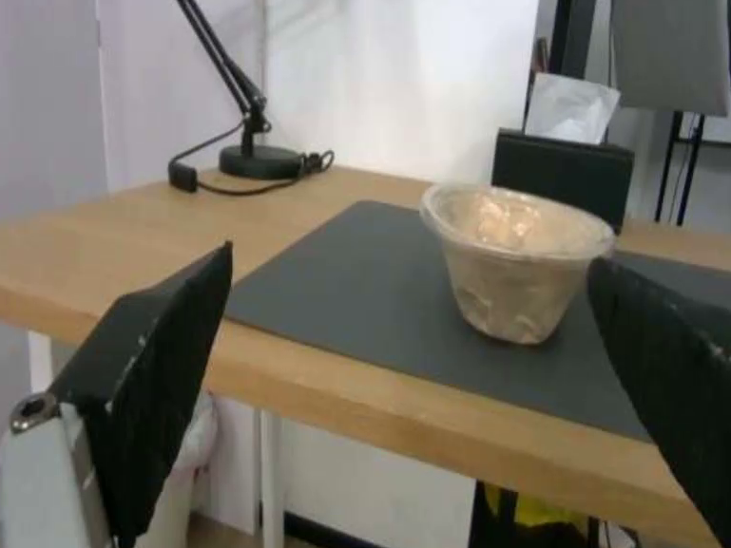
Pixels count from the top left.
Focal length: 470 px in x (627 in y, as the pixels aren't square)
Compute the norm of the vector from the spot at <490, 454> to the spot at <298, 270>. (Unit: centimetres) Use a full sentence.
From the spot at <490, 454> to the spot at <298, 270> it is 24.1 centimetres.
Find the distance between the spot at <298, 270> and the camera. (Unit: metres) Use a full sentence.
The spot at <298, 270> has a depth from the camera of 0.443 metres.
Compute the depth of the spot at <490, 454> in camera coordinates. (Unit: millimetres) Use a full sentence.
From the viewpoint of this photo, the spot at <490, 454> is 261 millimetres away.
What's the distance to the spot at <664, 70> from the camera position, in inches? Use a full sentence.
Relative to the camera, the spot at <664, 70> sits at a depth of 68.7 inches.
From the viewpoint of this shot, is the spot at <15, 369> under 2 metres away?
Yes
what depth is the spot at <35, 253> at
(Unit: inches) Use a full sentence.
From the lens, the spot at <35, 253> is about 17.0 inches away.
